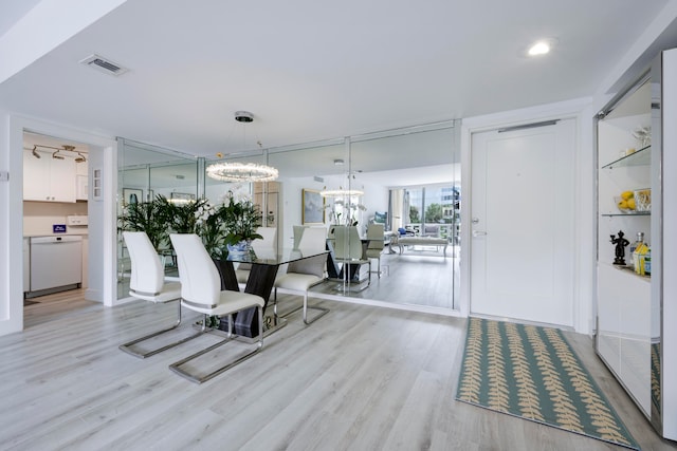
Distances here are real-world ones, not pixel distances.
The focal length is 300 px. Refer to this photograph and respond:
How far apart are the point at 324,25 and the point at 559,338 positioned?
3.37 m

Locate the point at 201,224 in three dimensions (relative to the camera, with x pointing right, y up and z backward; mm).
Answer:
(-1419, 11, -3074)

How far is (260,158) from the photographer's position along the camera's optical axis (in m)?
4.90

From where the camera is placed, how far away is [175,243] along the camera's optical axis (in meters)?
2.41

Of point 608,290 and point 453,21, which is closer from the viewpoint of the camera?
point 453,21

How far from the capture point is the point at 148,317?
11.5 feet

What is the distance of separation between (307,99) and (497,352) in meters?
2.90

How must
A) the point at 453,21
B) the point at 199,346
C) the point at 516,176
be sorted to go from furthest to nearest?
the point at 516,176 > the point at 199,346 > the point at 453,21

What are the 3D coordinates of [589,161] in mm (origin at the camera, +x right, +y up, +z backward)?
(2504, 643, -2957)

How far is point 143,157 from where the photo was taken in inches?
179

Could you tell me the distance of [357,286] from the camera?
454cm

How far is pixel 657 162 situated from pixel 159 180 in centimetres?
560

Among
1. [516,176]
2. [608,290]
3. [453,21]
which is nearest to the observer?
[453,21]

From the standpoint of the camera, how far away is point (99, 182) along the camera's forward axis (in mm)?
4145

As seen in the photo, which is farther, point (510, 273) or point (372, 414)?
point (510, 273)

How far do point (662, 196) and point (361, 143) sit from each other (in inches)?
123

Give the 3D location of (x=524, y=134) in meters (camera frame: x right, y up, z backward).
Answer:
(2.07, 1.01, -3.31)

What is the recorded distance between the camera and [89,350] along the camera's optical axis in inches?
102

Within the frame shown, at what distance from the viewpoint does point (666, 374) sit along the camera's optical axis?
154 centimetres

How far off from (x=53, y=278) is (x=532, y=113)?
6864 millimetres

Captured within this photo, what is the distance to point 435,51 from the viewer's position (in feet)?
6.79

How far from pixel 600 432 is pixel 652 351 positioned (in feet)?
1.74

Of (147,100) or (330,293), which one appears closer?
(147,100)
